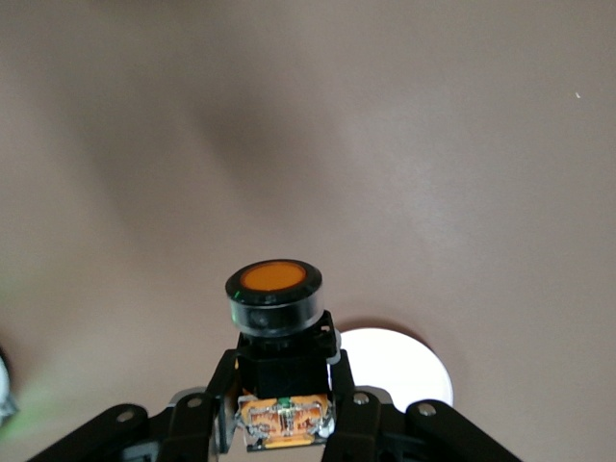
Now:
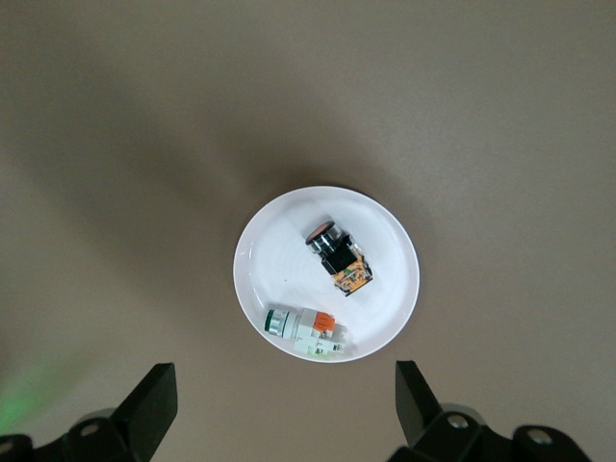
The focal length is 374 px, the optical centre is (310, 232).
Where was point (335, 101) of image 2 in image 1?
[431, 270]
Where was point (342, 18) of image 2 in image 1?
[461, 213]
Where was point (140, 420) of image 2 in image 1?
on the gripper
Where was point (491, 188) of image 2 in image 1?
[522, 369]
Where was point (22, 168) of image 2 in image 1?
[133, 223]
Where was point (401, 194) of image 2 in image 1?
[454, 352]
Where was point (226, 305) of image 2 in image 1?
hidden
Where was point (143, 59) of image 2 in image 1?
[285, 179]
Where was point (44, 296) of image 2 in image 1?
[110, 331]
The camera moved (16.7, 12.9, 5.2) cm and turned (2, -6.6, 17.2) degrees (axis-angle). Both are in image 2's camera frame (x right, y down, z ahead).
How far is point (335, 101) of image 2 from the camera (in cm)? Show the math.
Match in image 1: (431, 270)
Lens distortion: small
Without the rotation = (431, 270) rotated by (-2, 6.6, -17.2) degrees = (489, 239)
Disparity in x = 489 - 335 = 154 px
Pixels from centre = 489 - 310 = 179 px
Depth = (focal length * move right - pixels from centre * move ahead) / disparity = (374 * 16.7 - 179 * 5.2) / 154 = (6245.8 - 930.8) / 154 = 5315 / 154 = 34.5 cm
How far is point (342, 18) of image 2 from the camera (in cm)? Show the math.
Match in image 1: (461, 213)
Lens distortion: small
Without the rotation = (461, 213) rotated by (-2, 6.6, -17.2) degrees = (501, 173)
Disparity in x = 501 - 342 = 159 px
Pixels from centre = 501 - 310 = 191 px
Depth = (focal length * move right - pixels from centre * move ahead) / disparity = (374 * 16.7 - 191 * 5.2) / 159 = (6245.8 - 993.2) / 159 = 5252.6 / 159 = 33.0 cm
